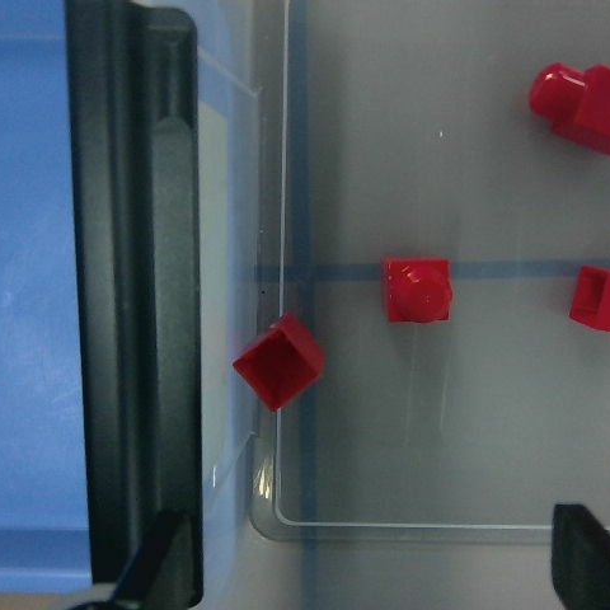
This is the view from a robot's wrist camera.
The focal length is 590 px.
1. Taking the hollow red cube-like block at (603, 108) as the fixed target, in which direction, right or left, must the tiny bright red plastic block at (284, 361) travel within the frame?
right
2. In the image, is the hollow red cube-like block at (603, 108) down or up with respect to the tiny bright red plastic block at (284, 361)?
up
